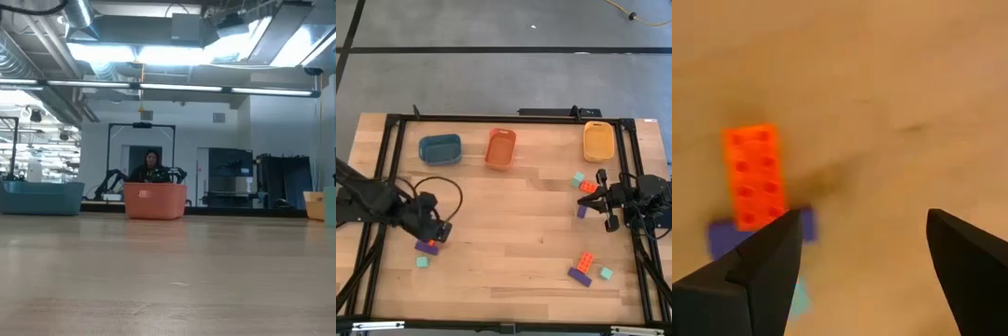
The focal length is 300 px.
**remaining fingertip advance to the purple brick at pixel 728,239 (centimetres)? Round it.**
9 cm from the fingertips.

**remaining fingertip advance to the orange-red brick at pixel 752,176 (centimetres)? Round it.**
8 cm from the fingertips.

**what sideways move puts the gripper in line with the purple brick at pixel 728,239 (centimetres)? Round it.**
8 cm to the left to line up with the purple brick at pixel 728,239.

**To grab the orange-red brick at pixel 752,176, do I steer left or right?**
From what I can see, left.

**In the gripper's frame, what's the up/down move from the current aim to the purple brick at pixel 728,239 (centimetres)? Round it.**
Offset is 6 cm down.

